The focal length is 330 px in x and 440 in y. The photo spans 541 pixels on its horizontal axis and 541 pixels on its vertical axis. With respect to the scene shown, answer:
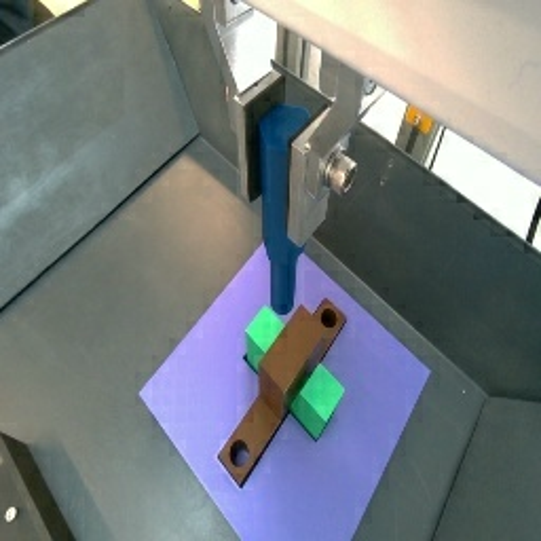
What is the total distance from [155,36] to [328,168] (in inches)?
21.70

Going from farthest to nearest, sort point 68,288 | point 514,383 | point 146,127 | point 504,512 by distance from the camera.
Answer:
1. point 146,127
2. point 68,288
3. point 514,383
4. point 504,512

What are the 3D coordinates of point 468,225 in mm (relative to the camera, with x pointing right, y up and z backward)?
(223, 37, -359)

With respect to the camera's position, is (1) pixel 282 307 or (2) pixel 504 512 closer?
(1) pixel 282 307

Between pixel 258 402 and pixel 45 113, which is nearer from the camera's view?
pixel 258 402

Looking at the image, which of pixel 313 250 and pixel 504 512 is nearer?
pixel 504 512

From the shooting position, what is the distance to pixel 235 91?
123 millimetres

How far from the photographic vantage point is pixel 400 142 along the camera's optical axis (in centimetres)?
42.7

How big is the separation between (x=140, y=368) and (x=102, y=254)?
156 millimetres

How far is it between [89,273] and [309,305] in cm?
31.9

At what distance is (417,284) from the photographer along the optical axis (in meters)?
0.424

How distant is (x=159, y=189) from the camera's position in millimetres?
544

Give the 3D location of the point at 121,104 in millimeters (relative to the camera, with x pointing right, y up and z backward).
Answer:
(-229, 199, -525)

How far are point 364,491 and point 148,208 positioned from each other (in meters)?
0.424

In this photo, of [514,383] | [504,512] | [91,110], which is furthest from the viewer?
[91,110]

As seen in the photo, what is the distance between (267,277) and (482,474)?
28.9 cm

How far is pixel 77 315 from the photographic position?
0.450m

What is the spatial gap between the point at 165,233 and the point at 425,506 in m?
0.433

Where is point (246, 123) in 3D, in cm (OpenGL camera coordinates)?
(-0.7, 4.3, -12.7)

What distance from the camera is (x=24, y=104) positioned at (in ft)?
1.499

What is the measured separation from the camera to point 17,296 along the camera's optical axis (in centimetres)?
46.0

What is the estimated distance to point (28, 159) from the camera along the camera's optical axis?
18.14 inches

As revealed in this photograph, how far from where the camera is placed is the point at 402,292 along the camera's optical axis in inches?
17.42
